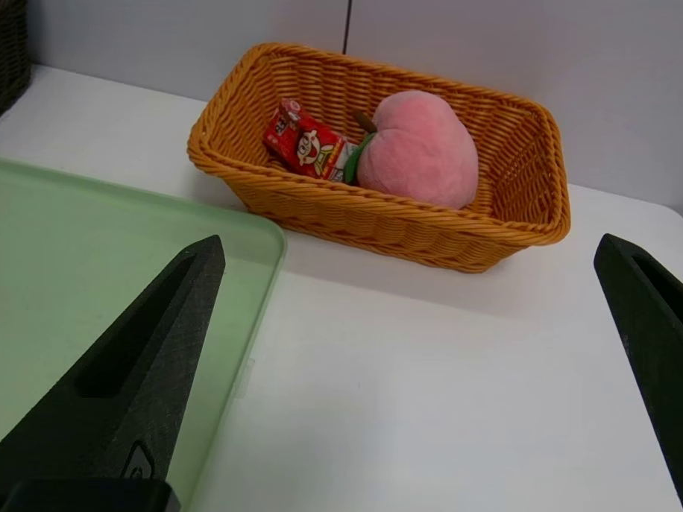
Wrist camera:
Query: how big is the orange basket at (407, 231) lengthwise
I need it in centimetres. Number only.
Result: 29.2
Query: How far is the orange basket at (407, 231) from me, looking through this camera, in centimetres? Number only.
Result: 37.9
